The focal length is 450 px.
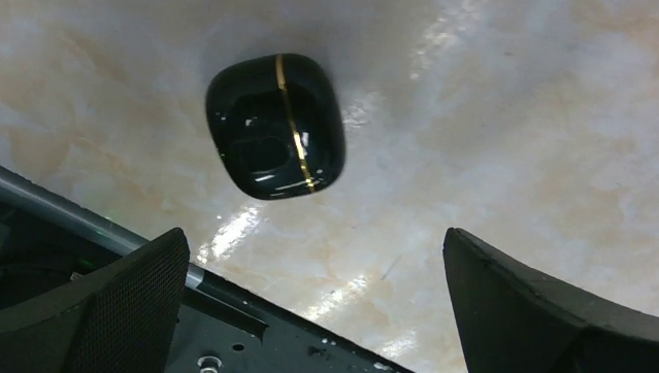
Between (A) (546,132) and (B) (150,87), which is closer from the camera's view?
(B) (150,87)

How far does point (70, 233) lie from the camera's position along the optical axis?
194mm

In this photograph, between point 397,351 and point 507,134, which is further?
point 397,351

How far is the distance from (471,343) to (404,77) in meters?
0.09

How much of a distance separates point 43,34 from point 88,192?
0.07 metres

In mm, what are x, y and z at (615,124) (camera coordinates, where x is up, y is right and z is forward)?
(25, 112, 177)

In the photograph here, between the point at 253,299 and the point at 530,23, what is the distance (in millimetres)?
178

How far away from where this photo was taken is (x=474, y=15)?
14.7 cm

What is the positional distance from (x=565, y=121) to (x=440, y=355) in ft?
0.55

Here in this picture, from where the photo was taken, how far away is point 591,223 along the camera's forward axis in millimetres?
211

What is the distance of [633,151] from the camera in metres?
0.19

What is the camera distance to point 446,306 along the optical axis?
24.6 centimetres

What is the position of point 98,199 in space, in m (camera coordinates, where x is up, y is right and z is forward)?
(-0.005, -0.099, 0.186)

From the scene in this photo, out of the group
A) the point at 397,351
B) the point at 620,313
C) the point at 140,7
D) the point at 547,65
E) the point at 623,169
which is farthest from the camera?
the point at 397,351

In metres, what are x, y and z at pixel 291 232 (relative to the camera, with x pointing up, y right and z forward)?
(-0.021, -0.018, 0.205)

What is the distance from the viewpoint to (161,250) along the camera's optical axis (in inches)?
4.74

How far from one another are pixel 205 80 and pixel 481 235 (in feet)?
0.47

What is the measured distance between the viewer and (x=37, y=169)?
175 mm

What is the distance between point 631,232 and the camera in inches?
8.53

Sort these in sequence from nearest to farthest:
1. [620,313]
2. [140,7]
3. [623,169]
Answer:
[620,313], [140,7], [623,169]

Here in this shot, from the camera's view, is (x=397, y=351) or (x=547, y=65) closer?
(x=547, y=65)

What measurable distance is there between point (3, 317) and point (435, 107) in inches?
5.66

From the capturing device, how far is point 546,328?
0.08 m
